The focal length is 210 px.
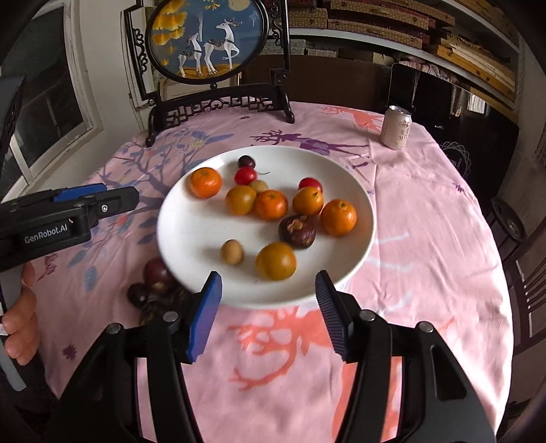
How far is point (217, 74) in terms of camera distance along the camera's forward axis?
42.2 cm

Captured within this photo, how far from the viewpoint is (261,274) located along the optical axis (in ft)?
0.672

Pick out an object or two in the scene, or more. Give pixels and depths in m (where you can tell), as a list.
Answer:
- drink can (397, 128): 0.351 m
- white plate (191, 235): 0.240 m
- framed deer screen (208, 41)
- wrinkled brown fruit (298, 231): 0.215 m

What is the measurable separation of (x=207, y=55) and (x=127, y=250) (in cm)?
47.4

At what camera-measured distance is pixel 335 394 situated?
0.127 meters

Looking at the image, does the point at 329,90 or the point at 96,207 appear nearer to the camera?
the point at 96,207

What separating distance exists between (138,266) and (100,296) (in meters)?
0.071

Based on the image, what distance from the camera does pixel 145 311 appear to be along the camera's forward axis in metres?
0.163

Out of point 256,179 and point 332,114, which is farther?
point 332,114

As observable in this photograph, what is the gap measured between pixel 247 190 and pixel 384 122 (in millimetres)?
359

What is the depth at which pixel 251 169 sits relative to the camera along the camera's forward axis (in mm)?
281

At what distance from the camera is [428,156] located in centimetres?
36.5

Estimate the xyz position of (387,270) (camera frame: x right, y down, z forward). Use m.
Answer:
(0.130, 0.053, 0.203)

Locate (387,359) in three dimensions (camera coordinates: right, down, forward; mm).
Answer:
(38, 44, 49)

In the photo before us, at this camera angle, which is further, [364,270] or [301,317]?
[364,270]

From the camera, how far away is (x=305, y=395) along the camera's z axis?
129 millimetres

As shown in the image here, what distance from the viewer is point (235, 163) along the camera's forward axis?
31.5 centimetres

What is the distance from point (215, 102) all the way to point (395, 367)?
0.632 meters
